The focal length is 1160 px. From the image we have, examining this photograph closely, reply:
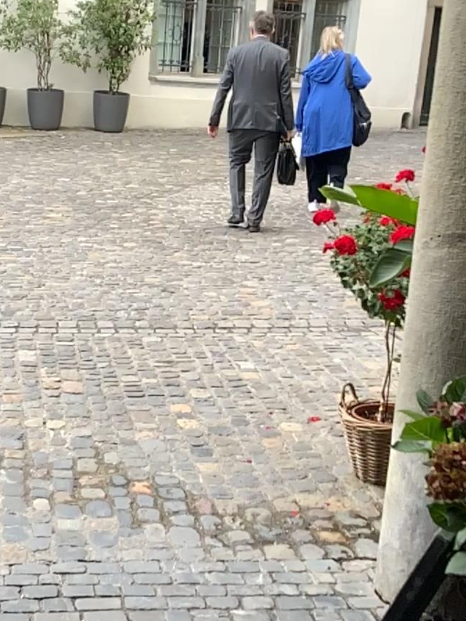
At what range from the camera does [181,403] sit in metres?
4.91

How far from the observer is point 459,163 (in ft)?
9.87

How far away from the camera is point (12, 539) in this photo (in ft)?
11.4

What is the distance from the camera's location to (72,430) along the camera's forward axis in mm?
4489

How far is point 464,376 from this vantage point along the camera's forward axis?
9.93 ft

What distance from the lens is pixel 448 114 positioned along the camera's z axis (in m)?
3.03

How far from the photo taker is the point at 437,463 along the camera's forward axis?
2713mm
